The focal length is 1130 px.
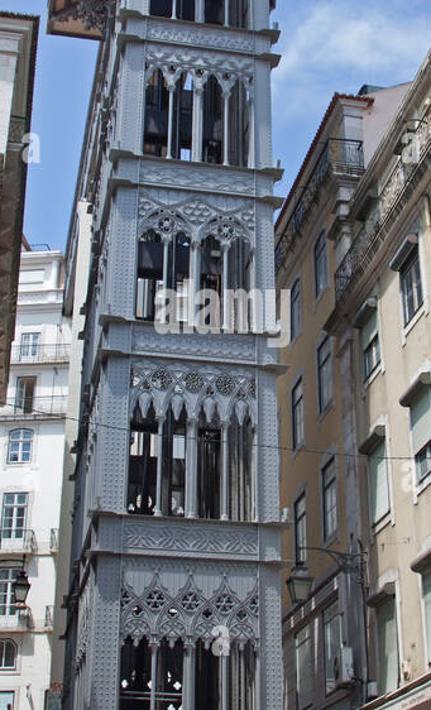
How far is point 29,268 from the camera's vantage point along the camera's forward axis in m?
59.5

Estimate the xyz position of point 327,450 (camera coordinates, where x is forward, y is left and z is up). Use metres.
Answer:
(31.10, -3.12, -2.64)

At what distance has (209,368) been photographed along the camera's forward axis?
27609mm

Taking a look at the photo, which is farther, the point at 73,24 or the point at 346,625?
the point at 73,24

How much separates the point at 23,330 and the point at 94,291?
2271 centimetres

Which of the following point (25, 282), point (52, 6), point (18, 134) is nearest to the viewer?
point (18, 134)

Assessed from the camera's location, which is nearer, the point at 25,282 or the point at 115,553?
the point at 115,553

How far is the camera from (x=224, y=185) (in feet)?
97.5

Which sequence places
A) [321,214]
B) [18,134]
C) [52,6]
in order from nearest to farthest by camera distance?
[18,134], [321,214], [52,6]

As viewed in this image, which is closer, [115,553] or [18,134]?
[18,134]

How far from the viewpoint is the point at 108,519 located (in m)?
25.5

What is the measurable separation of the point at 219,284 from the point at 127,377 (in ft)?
13.2

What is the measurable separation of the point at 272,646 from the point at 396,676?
9.22 feet

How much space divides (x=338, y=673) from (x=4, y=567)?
24.7 meters

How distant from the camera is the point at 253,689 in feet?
80.3

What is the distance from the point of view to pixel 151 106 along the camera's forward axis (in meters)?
32.3

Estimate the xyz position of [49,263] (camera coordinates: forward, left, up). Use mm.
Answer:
(59671, 8759, 4843)

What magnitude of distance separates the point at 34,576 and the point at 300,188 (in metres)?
22.3

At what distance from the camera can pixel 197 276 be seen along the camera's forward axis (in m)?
28.5

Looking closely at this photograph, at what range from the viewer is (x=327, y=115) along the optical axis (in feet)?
112

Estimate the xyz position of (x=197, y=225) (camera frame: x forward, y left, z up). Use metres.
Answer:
(29.15, 0.46, 3.35)

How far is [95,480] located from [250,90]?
1202 cm

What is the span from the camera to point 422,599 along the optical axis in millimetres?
23722
